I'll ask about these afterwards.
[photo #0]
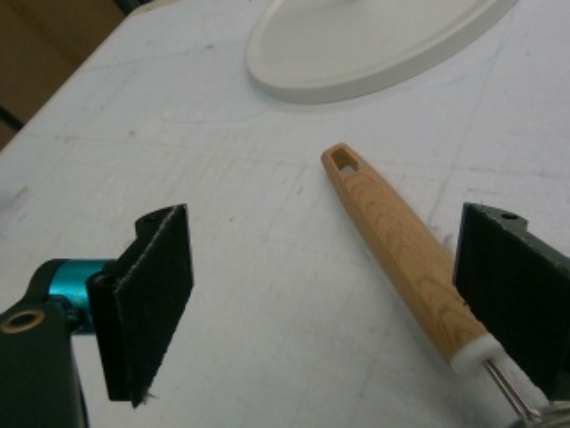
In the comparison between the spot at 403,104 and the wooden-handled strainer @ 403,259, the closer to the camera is the wooden-handled strainer @ 403,259.
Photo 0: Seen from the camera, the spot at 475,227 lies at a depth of 3.4 inches.
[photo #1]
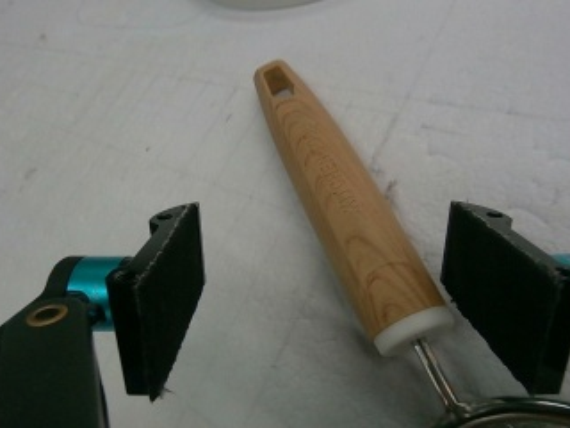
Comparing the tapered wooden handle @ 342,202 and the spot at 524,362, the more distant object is the tapered wooden handle @ 342,202.
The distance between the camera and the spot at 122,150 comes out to 7.6 inches.
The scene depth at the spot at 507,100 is 5.0 inches.
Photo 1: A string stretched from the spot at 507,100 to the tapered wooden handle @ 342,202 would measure 2.6 inches.
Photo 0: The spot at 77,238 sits 11.6 inches from the camera.
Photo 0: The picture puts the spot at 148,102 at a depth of 15.2 inches.
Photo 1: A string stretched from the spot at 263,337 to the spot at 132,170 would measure 4.3 inches.
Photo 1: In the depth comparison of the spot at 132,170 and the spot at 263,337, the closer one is the spot at 263,337.
